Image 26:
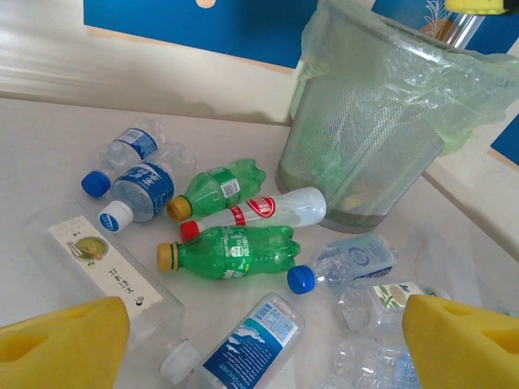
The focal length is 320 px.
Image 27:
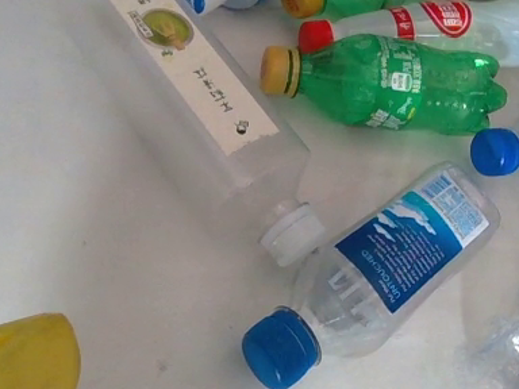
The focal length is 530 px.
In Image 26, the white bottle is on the left.
